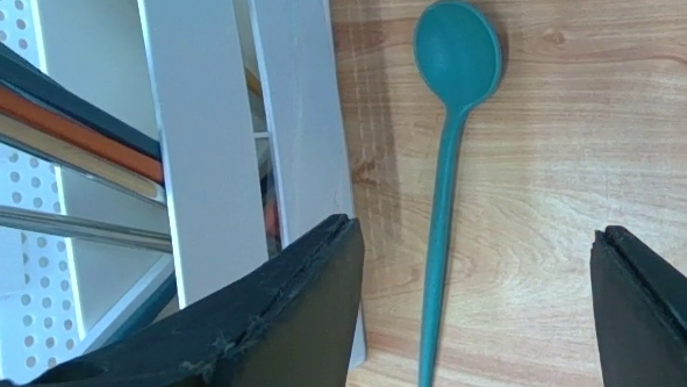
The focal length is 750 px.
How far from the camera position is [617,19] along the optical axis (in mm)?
266

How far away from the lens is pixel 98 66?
0.253 metres

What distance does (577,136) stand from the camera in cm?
28.1

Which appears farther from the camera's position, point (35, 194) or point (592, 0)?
point (35, 194)

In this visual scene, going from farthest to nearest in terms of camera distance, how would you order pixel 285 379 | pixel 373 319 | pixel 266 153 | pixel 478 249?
pixel 373 319
pixel 478 249
pixel 266 153
pixel 285 379

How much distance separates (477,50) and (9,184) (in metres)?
0.214

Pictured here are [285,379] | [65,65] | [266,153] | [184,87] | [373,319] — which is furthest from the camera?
[373,319]

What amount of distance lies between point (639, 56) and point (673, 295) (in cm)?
19.1

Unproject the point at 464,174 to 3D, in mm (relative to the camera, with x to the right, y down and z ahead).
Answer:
(52, -8, 316)

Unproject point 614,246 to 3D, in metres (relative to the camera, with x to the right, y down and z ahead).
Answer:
(0.045, 0.009, 0.121)

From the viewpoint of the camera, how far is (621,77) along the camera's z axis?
268 mm

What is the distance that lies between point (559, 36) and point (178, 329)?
0.227 m

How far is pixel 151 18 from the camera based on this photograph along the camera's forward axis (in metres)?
0.215

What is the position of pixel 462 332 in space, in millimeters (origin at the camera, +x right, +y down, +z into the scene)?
(52, 60, 324)

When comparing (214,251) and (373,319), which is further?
(373,319)

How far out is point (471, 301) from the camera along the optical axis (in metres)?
0.319

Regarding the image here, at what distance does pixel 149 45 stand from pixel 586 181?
0.165 meters

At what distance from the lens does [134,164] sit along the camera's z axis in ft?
0.689

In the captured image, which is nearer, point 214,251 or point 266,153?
point 214,251

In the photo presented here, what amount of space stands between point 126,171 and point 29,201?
17.6cm

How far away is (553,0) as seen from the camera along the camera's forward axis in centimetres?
28.2

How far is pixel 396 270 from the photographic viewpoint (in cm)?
34.3

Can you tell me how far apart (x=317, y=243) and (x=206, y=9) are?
5.07 inches
